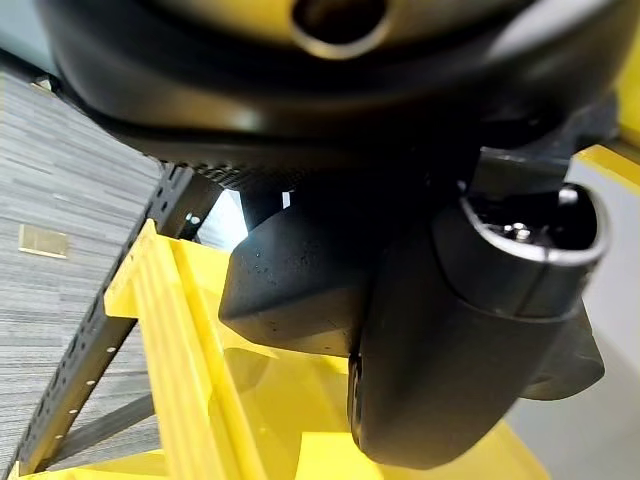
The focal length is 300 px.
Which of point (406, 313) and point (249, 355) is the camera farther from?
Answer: Point (249, 355) is deeper.
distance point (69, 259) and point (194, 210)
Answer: roughly 32.4 inches
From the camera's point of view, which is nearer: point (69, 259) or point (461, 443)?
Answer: Should be point (461, 443).
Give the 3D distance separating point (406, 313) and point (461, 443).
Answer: Roughly 1.5 inches in a straight line.
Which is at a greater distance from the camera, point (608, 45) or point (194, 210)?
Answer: Point (194, 210) is the more distant one.
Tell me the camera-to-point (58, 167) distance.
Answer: About 39.3 inches from the camera.
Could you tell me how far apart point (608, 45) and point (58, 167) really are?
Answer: It comes to 53.8 inches.
